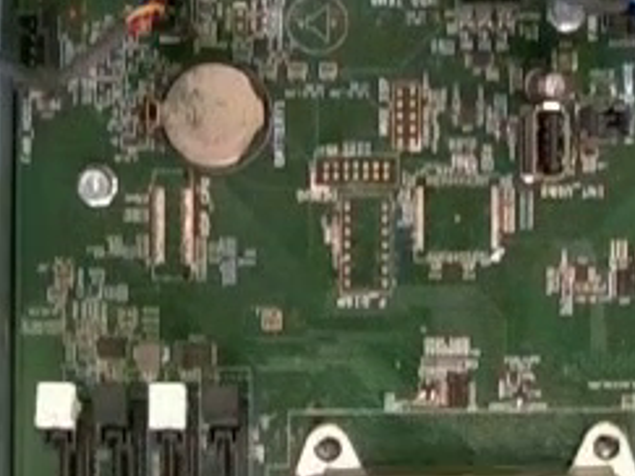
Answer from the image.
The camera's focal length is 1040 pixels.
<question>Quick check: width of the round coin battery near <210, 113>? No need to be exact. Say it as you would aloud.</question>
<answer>twenty millimetres</answer>
